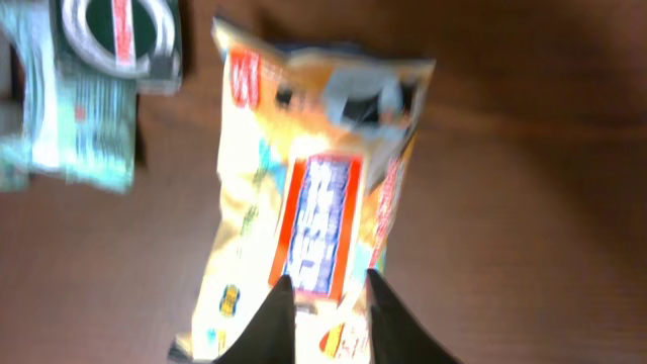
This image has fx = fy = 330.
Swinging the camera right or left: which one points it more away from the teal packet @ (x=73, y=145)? right
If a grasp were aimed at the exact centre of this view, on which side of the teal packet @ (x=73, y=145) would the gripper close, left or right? right
